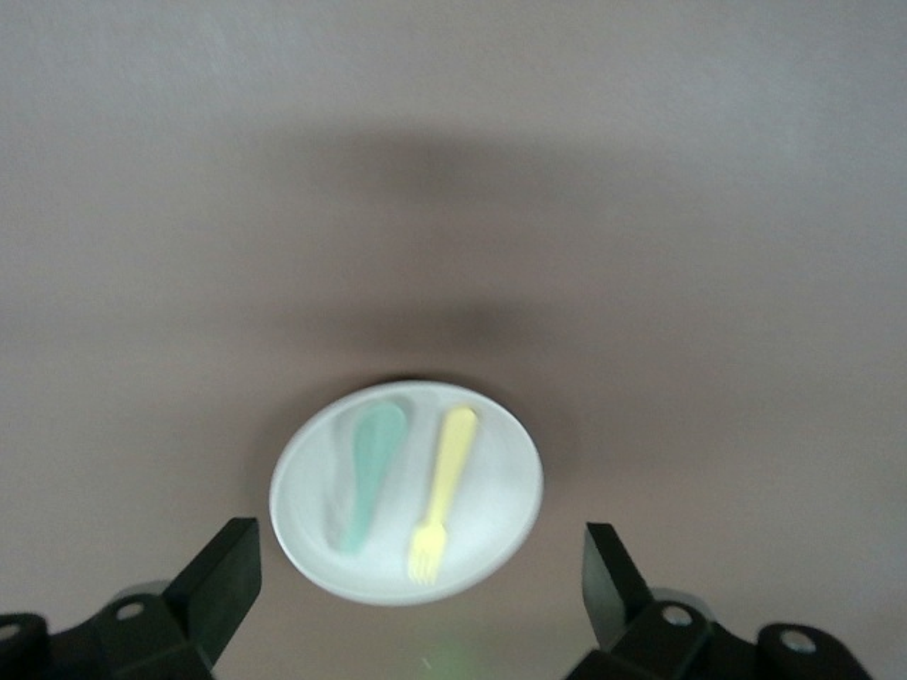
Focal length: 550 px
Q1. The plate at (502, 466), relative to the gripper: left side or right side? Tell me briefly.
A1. Hmm, right.

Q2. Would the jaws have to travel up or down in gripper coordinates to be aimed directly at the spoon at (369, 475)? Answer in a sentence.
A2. It's down in the gripper's frame.

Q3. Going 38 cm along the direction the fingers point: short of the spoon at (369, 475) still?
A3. No.

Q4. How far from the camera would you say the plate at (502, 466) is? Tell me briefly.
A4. Somewhere near 43.1 cm.

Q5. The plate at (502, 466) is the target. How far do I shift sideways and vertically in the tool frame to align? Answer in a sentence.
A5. Move the gripper 4.5 cm right and 5.6 cm down.

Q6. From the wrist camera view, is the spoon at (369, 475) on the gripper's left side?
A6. Yes.

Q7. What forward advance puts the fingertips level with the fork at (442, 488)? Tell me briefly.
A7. The fork at (442, 488): 25.5 cm.

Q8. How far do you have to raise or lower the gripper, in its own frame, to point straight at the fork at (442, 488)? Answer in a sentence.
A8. In the end effector's frame, the vertical correction needed to align with the fork at (442, 488) is 7.0 cm down.

